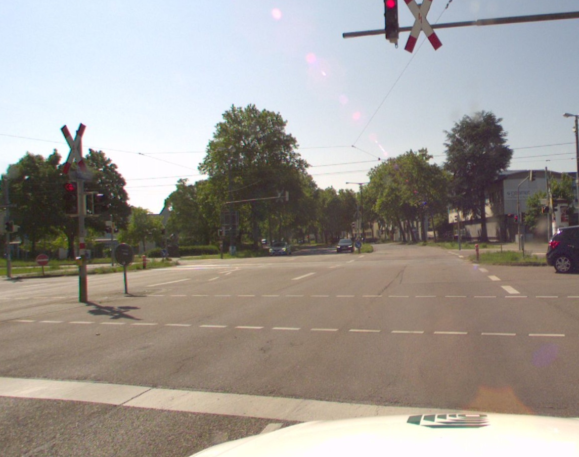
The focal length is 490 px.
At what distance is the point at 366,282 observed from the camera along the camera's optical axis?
15.4m

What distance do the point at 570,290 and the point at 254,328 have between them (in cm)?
718

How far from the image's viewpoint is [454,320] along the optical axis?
7888 mm

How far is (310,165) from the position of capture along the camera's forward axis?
66305 millimetres

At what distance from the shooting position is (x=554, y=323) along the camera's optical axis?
6.96 metres

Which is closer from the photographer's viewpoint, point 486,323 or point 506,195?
point 486,323

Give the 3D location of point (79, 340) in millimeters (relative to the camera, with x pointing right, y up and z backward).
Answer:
(-3002, -1688, -8782)

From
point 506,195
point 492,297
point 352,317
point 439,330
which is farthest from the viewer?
point 506,195

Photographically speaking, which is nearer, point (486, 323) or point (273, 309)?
point (486, 323)

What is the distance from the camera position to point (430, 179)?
59524mm

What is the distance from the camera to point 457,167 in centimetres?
6195

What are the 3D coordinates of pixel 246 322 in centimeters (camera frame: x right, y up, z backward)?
(-66, -163, -926)

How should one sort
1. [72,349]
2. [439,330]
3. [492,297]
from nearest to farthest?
[439,330], [72,349], [492,297]

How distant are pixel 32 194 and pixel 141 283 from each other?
45.4 metres

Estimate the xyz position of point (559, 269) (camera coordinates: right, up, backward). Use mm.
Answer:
(8845, -1392, -14680)

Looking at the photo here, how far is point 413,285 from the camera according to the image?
44.6ft

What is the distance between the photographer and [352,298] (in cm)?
1172

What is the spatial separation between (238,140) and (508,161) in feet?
111

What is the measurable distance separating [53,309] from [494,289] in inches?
404

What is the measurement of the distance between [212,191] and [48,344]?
56.2 meters

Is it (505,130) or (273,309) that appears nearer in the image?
(273,309)

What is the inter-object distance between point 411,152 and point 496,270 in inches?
1802

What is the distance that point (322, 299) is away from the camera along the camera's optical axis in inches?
468
